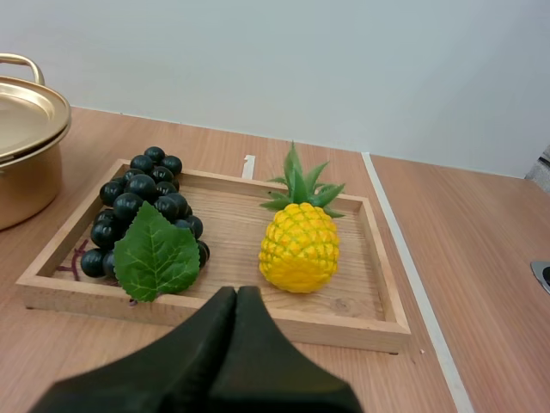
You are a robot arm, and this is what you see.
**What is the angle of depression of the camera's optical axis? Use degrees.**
~37 degrees

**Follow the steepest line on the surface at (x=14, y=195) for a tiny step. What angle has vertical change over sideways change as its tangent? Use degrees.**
~77 degrees

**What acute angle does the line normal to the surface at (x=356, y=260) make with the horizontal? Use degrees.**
~89 degrees

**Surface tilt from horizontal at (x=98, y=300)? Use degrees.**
~87 degrees

